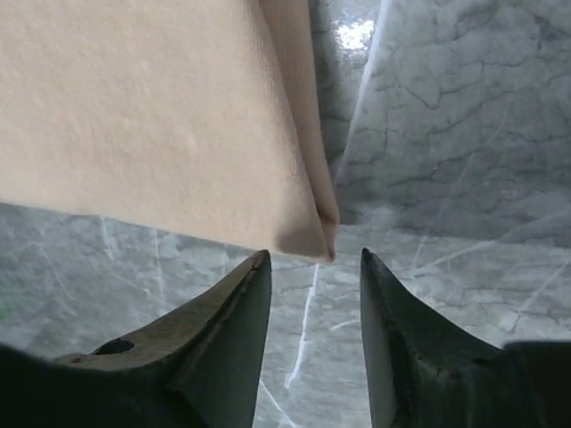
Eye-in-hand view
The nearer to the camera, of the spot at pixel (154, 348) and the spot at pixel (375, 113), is the spot at pixel (154, 348).
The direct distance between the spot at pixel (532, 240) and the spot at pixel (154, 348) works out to 11.3 cm.
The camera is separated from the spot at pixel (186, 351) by 7.5 cm.
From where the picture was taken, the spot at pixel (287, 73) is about 12.1 cm away.
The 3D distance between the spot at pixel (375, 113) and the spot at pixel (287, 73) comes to 2.8 cm.
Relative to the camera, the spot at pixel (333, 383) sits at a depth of 24.4 cm.
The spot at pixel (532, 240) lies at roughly 13.5 cm from the camera.
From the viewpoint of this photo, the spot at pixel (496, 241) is 14.1 cm away.
